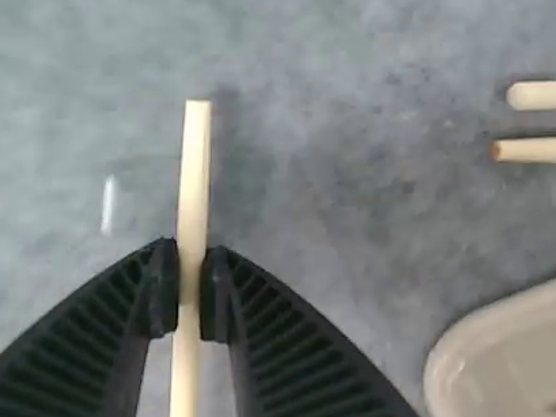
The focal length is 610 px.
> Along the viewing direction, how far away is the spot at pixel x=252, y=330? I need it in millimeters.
104
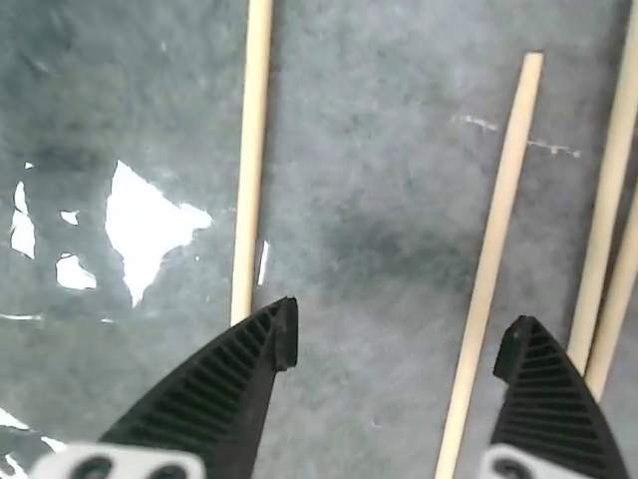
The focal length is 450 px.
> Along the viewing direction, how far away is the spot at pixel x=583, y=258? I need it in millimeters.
135
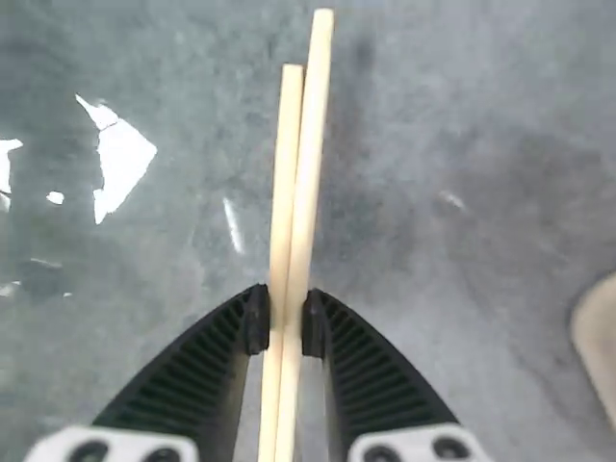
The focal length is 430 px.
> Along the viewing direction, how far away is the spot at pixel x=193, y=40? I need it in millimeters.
117
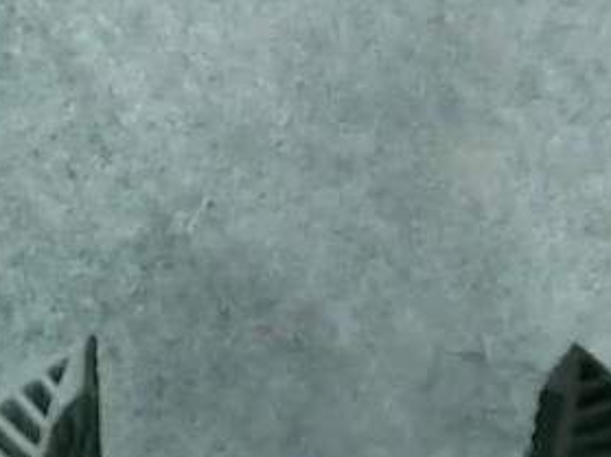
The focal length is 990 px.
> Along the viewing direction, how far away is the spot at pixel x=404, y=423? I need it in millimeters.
204
